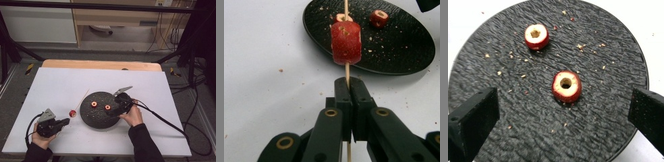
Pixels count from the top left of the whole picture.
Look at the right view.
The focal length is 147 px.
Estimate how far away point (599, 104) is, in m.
0.142
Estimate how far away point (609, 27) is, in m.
0.166
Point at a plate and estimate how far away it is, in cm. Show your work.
Location: (519, 114)
Endpoints: (449, 81), (648, 81)
Span in pixels = 648 - 449 = 199 px
Physical span ≈ 20.6 cm
Distance = focal length * physical span / span in pixels = 147 * 20.6 / 199 = 15.2 cm
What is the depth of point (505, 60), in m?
0.179
